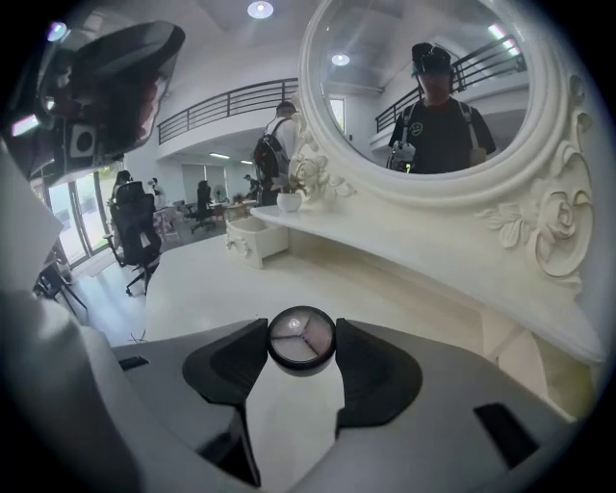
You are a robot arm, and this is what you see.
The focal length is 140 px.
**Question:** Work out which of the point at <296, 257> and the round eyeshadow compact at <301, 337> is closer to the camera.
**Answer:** The round eyeshadow compact at <301, 337>

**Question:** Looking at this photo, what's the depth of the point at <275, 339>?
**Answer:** 0.085 m

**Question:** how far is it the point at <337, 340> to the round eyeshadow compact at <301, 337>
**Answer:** 0.023 m

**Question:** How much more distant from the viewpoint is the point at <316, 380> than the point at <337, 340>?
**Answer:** 0.032 m

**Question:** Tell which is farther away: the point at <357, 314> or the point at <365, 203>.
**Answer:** The point at <365, 203>

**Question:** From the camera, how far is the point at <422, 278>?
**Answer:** 0.233 m

